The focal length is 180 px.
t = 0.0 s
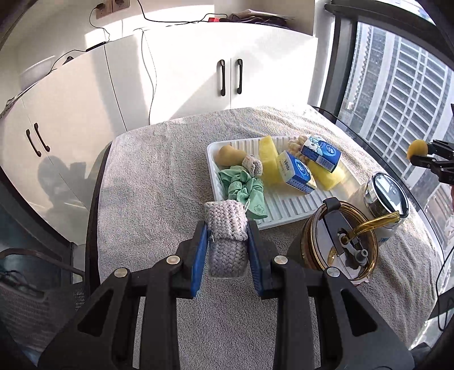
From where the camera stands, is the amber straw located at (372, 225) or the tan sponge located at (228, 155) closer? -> the amber straw
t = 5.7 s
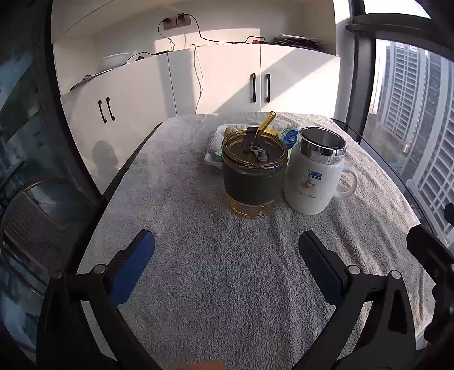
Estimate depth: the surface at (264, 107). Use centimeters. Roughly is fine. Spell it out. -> seventy-two centimetres
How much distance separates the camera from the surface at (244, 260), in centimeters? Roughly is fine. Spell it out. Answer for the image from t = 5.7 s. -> twenty-two centimetres
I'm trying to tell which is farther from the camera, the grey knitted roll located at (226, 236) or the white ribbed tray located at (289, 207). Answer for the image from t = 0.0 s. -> the white ribbed tray
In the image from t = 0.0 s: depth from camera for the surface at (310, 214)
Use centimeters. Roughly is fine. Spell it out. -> twenty-three centimetres
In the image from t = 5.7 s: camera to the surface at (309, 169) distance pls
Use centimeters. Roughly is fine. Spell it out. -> twenty-two centimetres
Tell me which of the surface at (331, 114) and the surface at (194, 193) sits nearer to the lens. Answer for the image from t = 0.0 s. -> the surface at (194, 193)
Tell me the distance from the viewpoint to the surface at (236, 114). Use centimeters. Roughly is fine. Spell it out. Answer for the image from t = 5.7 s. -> sixty-three centimetres
